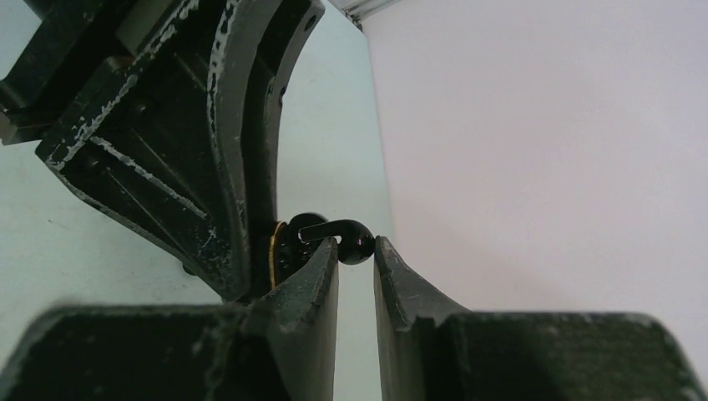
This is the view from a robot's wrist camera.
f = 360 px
- distance camera to the surface at <506, 37>: 683 mm
- distance camera to the surface at <134, 215>: 136 mm
- distance camera to the surface at <629, 310>: 552 mm
- distance camera to the surface at <372, 17>: 843 mm
